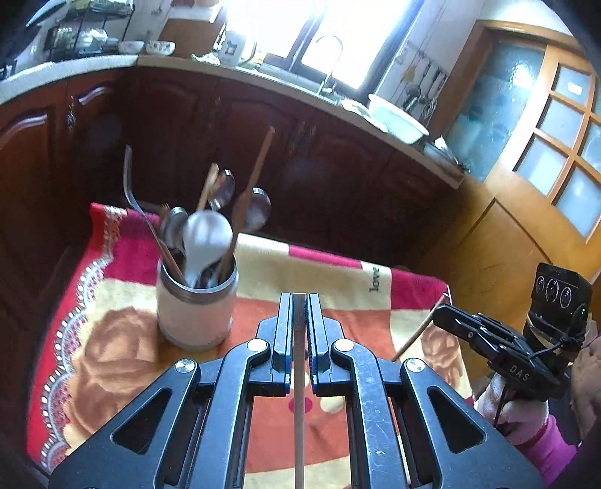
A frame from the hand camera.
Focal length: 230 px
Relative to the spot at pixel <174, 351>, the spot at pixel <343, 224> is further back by nine hundred seventy millimetres.
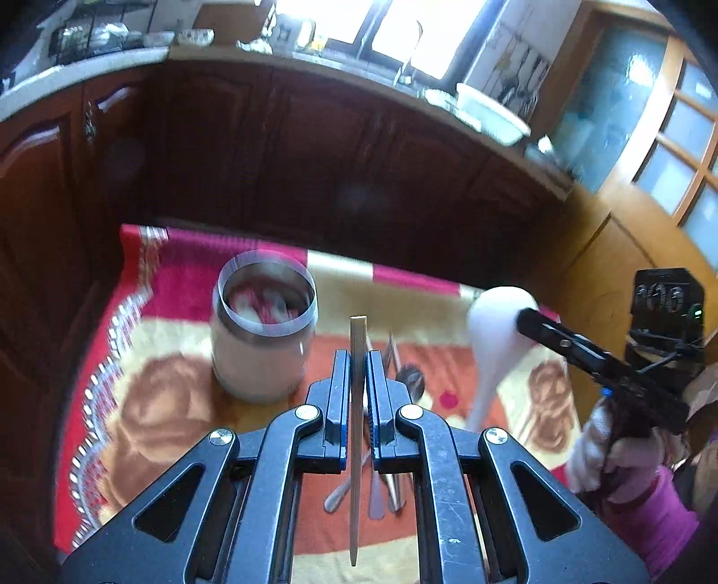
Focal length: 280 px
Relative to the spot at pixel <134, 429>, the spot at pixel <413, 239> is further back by nine hundred seventy-six millimetres.
